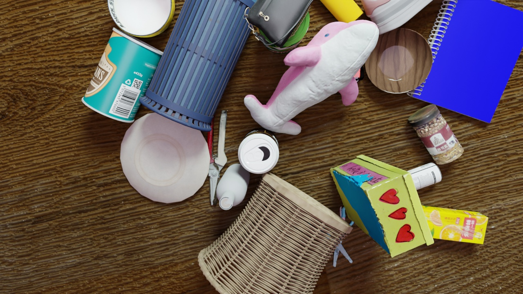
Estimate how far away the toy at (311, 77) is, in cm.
67.5
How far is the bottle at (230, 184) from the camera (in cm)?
67.7
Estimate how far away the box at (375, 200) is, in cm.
65.7
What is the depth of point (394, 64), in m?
0.693
